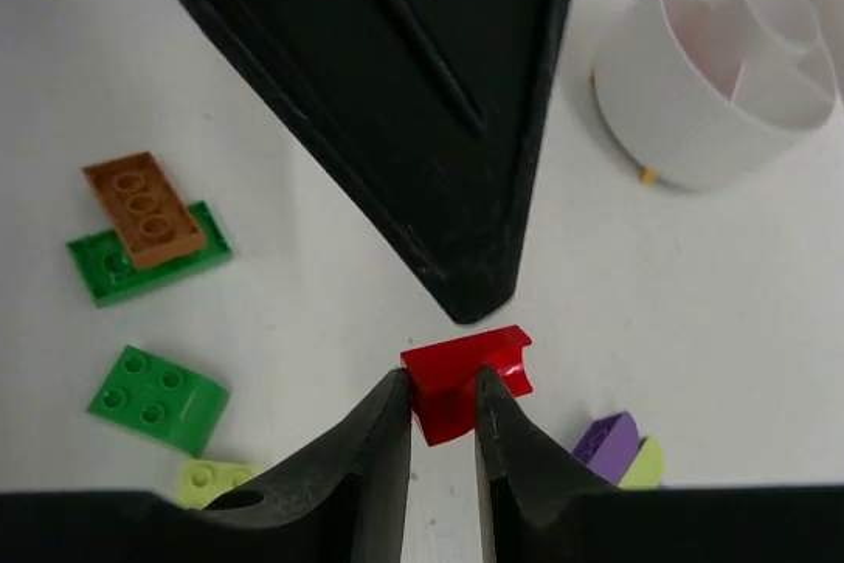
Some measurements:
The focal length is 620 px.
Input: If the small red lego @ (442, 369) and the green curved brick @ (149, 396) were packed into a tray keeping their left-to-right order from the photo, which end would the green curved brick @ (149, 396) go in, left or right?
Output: left
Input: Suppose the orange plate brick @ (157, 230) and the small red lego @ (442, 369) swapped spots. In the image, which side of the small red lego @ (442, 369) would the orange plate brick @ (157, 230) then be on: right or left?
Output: right
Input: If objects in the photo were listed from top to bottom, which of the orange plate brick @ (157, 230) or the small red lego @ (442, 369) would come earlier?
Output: the orange plate brick
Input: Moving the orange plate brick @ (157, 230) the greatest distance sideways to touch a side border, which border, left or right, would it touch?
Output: right
